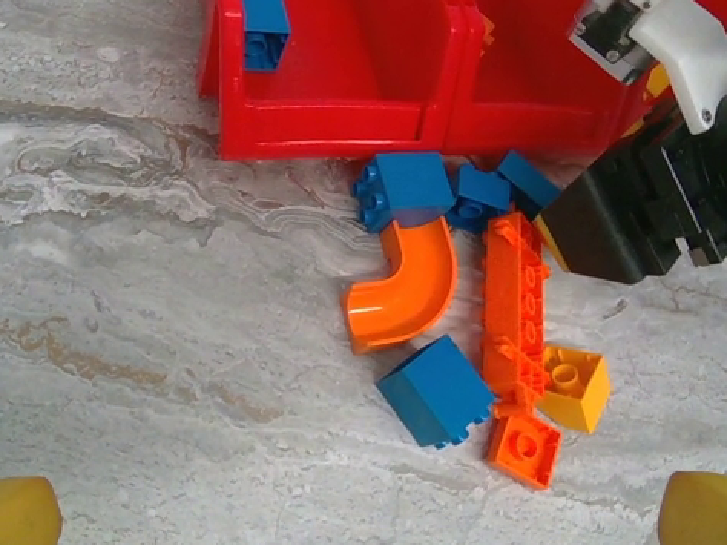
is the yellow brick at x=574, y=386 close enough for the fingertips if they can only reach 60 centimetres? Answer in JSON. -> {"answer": true}
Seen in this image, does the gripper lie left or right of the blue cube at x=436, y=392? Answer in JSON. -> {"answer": "left"}
